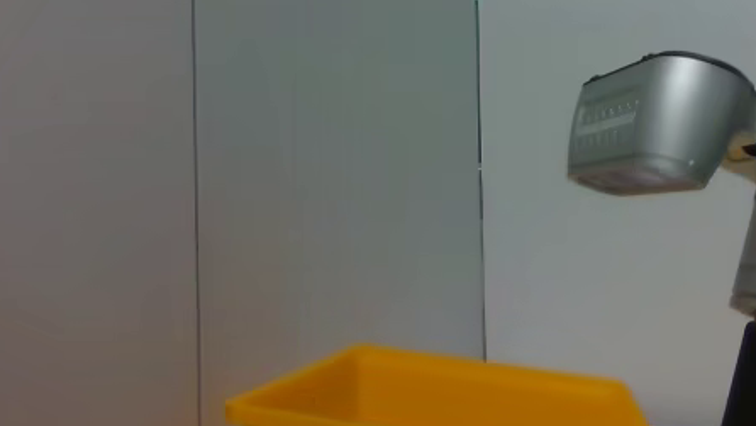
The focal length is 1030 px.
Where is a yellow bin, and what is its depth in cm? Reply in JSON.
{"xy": [372, 408], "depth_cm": 67.4}
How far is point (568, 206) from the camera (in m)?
0.946
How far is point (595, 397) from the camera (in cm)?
59.9
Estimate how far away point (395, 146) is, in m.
0.844
